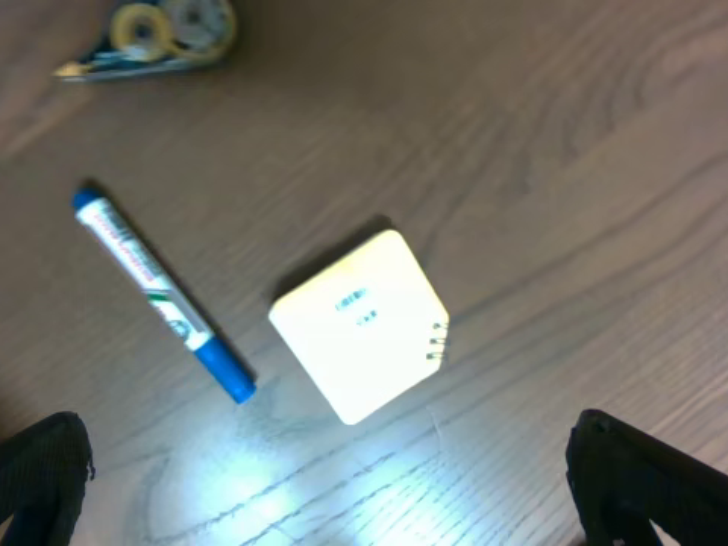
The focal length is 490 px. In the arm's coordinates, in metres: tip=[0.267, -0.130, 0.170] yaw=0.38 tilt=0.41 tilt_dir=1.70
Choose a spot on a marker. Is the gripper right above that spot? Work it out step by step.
Marker: at (97, 217)
Where the gripper would land: (292, 326)
Offset right in the picture ≈ -0.099 m
Offset up in the picture ≈ 0.057 m
Picture right, in the arm's axes = (cos(yaw), sin(yaw)) = (cos(0.38), sin(0.38)) = (0.929, 0.371)
Picture up, in the arm's axes = (-sin(yaw), cos(yaw)) = (-0.371, 0.929)
Move = offset right × picture right + offset up × picture up = -0.099 × (0.929, 0.371) + 0.057 × (-0.371, 0.929) = (-0.113, 0.016) m
Target = tip + move = (0.267, -0.130) + (-0.113, 0.016) = (0.154, -0.114) m
Distance to move = √((-0.113)² + 0.016²) = 0.114 m
Lined up (within 0.02 m)? 0.114 ≥ 0.02, so no
